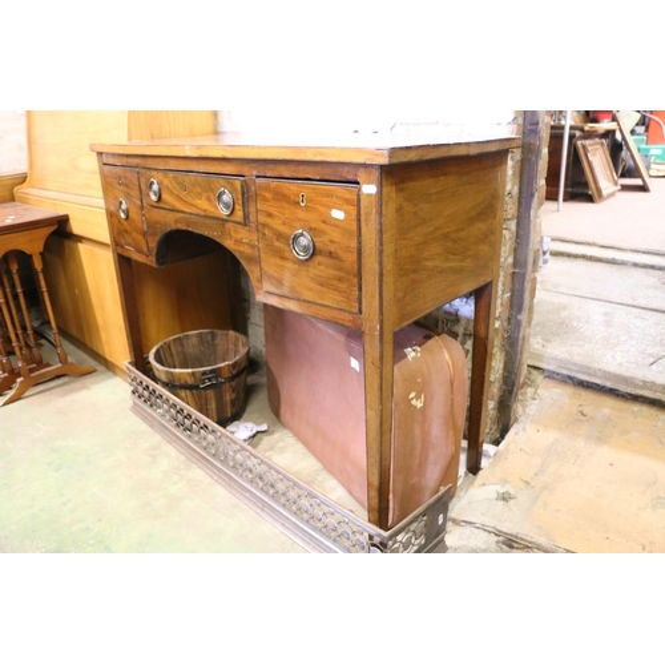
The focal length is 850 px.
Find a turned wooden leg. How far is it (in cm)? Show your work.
Position in the image: (48, 307)
Endpoints: (33, 254), (64, 363)
Size in pixels = √((64 − 33)² + (363 − 254)²) = 113 px
True size ≈ 38.3 cm
Depth = focal length × true size / size in pixels = 850 × 38.3 / 113 = 288.1 cm
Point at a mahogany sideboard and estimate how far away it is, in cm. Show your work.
Position in the image: (323, 241)
Endpoints: (100, 169), (495, 293)
Size in pixels = √((495 − 100)² + (293 − 169)²) = 414 px
True size ≈ 92.7 cm
Depth = focal length × true size / size in pixels = 850 × 92.7 / 414 = 190.3 cm
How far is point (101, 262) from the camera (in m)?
2.879
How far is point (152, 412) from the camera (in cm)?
270.8
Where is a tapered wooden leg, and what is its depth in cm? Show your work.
Position in the image: (480, 374)
Endpoints: (474, 474), (487, 283)
Size in pixels = √((487 − 474)² + (474 − 283)²) = 191 px
True size ≈ 50.7 cm
Depth = focal length × true size / size in pixels = 850 × 50.7 / 191 = 225.6 cm
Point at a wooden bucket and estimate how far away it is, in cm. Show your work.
Position in the image: (205, 371)
Endpoints: (160, 342), (246, 398)
Size in pixels = √((246 − 160)² + (398 − 342)²) = 103 px
True size ≈ 32.0 cm
Depth = focal length × true size / size in pixels = 850 × 32.0 / 103 = 264.1 cm
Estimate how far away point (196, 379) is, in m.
2.540
